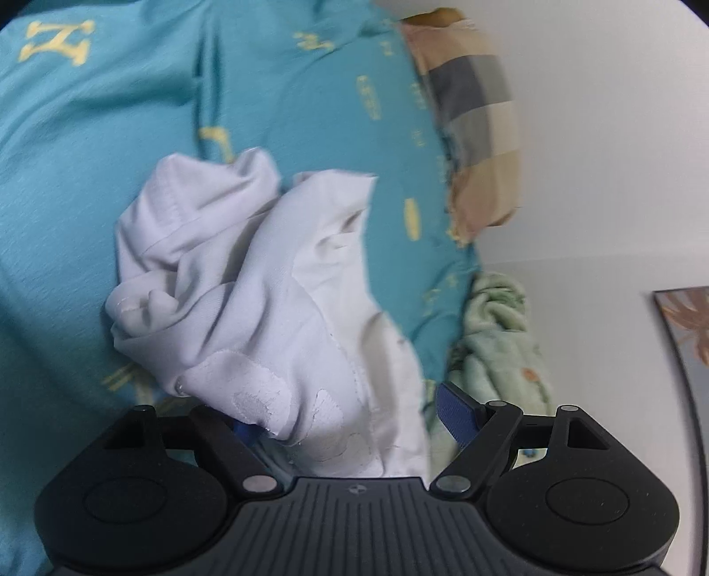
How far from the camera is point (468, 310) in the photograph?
2.704 ft

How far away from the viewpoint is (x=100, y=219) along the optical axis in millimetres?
108

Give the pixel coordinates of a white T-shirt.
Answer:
(266, 288)

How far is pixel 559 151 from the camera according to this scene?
3.207ft

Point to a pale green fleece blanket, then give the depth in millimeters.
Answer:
(501, 332), 692 millimeters

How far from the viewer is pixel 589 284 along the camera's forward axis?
1123mm

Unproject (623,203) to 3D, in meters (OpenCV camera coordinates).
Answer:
(1.110, -0.453, 0.997)

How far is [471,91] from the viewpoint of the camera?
2.470 feet

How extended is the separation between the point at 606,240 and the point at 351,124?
4.487ft

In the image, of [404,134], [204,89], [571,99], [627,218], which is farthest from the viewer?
[627,218]

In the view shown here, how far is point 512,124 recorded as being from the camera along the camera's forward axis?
874mm

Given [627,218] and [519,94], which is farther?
[627,218]

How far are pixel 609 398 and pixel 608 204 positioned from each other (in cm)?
80.4

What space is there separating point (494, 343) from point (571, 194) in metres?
0.897

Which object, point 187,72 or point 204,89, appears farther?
point 204,89

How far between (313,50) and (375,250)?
0.767 ft

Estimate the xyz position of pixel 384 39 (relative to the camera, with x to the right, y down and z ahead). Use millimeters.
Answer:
(53, -537, 487)

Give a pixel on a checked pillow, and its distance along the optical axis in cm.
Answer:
(474,111), 79.1 cm

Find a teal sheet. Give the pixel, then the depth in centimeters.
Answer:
(111, 177), 11.1 centimeters

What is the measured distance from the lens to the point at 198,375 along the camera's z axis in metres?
0.103

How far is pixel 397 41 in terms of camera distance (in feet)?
1.844
